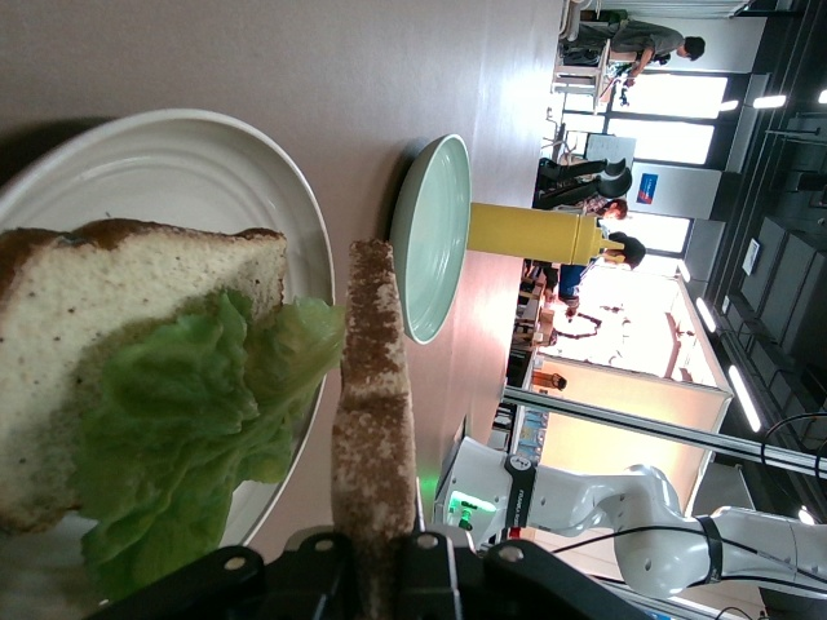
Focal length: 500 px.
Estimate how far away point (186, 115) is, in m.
0.160
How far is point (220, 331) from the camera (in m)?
0.190
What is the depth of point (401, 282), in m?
0.408
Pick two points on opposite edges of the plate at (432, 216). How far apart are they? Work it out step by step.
Real size ≈ 18.6 cm
Edge pixels: (416, 341), (440, 138)
Size in pixels = √((440 - 416)² + (341 - 138)²) = 204 px
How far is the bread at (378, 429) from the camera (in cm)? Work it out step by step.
Real size ≈ 2.1 cm
Edge pixels: (334, 429), (412, 429)
Size in pixels = 412 - 334 = 78 px
Depth = focal length · real size / size in pixels = 500 · 2.1 / 78 = 13.5 cm
